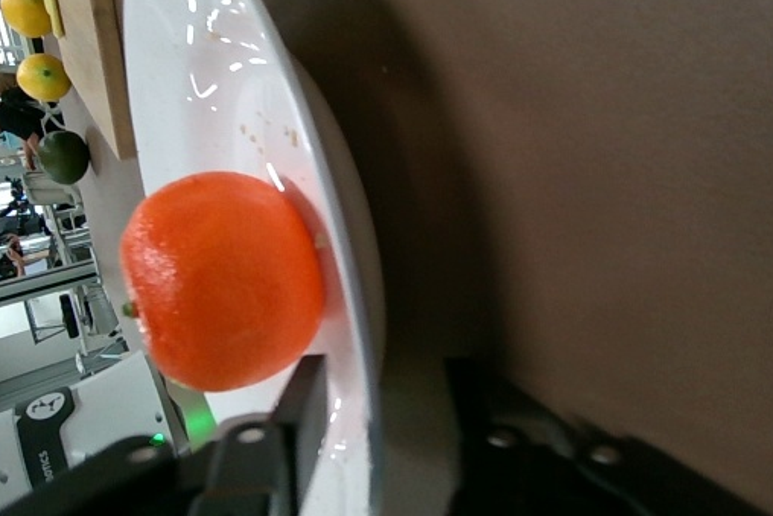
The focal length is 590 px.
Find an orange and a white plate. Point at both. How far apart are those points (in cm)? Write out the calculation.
Orange: at (219, 265), depth ≈ 18.0 cm
White plate: at (222, 99), depth ≈ 24.0 cm
Offset across the image ≈ 6.2 cm
Depth offset = 24.0 - 18.0 = 6.0 cm
Distance = √(offset across the image² + depth offset²) = √(6.2² + 6.0²) = 8.6 cm
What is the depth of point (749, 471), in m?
0.093
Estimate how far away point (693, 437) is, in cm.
10.0
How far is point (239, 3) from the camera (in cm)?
19.4
